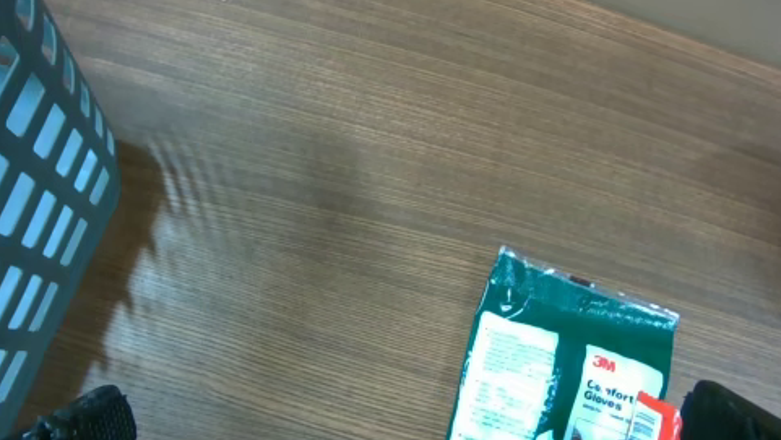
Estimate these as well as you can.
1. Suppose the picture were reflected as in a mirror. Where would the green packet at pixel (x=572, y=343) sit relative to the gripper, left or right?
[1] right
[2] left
[2]
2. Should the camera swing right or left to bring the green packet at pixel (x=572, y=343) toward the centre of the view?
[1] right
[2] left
[1]
